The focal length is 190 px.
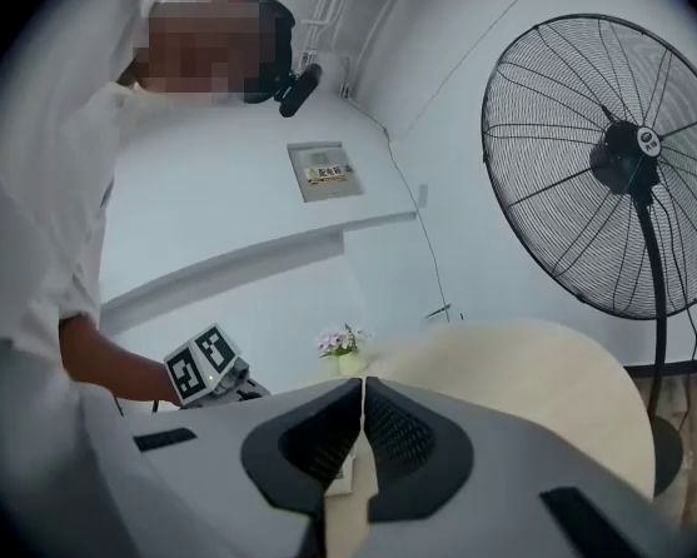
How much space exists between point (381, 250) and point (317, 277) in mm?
480

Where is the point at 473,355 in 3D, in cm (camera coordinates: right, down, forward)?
(29.8, 18.5, 37.5)

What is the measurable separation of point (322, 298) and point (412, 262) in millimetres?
714

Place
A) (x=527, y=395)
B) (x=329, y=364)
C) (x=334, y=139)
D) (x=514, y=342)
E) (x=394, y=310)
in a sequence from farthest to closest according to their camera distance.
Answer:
(x=334, y=139) > (x=394, y=310) > (x=329, y=364) > (x=514, y=342) > (x=527, y=395)

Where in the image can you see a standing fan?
(617,163)

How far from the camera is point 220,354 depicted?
0.22 m

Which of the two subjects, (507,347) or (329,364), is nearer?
(507,347)

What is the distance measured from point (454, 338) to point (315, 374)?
580 mm

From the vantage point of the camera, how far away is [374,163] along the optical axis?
1.45 metres

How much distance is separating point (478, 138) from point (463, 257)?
81.8 centimetres

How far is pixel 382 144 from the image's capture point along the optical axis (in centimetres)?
155.1

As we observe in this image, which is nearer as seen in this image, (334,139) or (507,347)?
(507,347)

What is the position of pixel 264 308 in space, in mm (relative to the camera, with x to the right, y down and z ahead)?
(-515, 176, 1112)

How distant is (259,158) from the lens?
1.18 m

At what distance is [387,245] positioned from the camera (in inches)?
52.82

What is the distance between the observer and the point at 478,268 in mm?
1141

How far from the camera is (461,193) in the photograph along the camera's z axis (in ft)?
3.69

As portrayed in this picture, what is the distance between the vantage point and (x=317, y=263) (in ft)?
4.17
